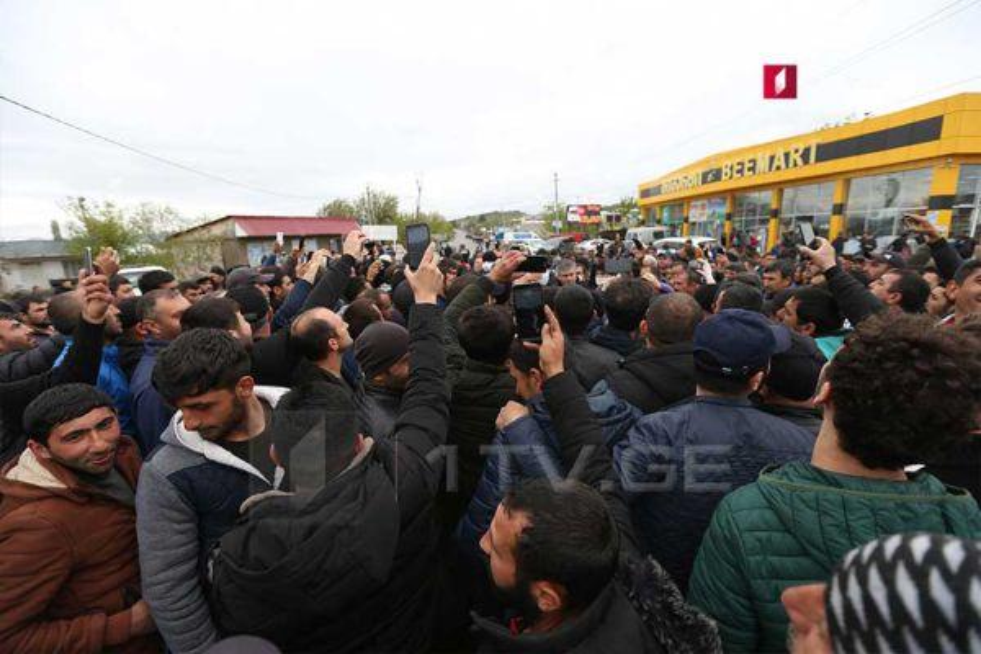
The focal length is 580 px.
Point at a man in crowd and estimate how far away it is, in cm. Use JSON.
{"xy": [705, 440], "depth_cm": 142.9}
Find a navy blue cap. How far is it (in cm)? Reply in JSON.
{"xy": [738, 342], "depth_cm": 144.5}
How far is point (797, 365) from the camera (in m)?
1.64
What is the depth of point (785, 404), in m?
1.66
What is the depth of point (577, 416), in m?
1.47
